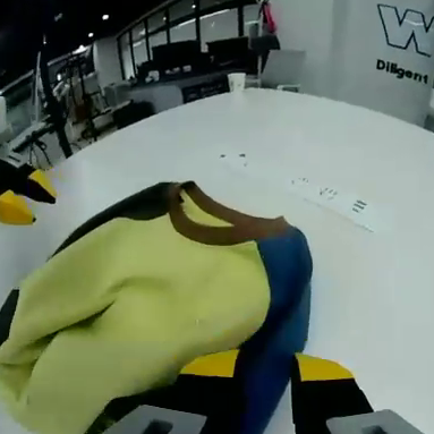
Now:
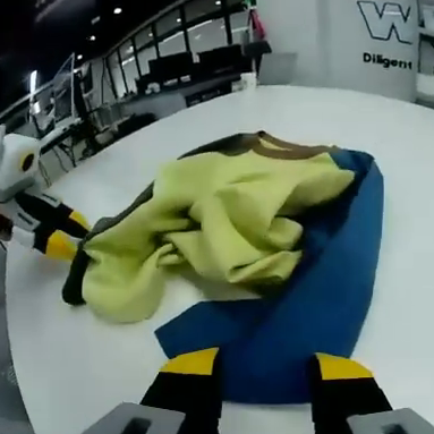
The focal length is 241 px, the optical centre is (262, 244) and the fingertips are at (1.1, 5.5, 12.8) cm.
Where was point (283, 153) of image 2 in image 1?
[204, 232]
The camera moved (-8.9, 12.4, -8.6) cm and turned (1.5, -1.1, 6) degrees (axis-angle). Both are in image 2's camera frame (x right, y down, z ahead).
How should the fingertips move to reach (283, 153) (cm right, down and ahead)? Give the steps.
Same point in image 1: (204, 232)
Lens distortion: small
Corrected for the turn = (204, 232) rotated by (-1.5, 1.1, -6) degrees = (208, 244)
Shift in y = 244 - 153 = 91 px
Pixels from centre = 244 - 244 = 0 px
Depth = (focal length × move down - pixels from centre × move ahead) / shift = (241 × 12.4 - 0 × (-8.6)) / 91 = (2988.4 - 0) / 91 = 2988.4 / 91 = 32.8 cm
Right of the camera ≈ 3.1 cm
Down from the camera ≈ -13.1 cm
Offset = (right, down, depth) - fingertips = (3.1, -13.1, 32.8) - (1.1, 5.5, 12.8) = (2.0, -18.6, 20.0) cm
Between the fingers? no
